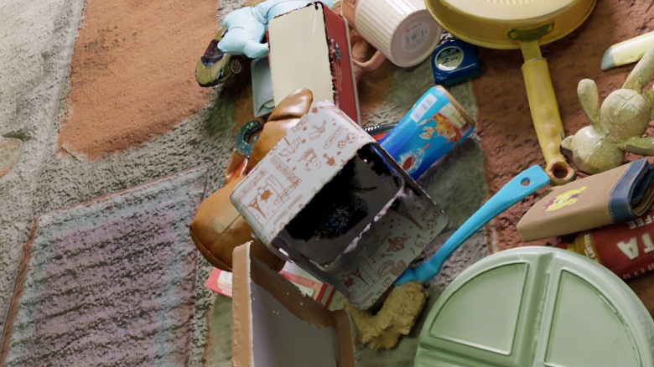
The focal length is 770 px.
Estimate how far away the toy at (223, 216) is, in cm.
80.2
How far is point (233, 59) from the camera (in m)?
1.02
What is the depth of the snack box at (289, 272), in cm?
85.5
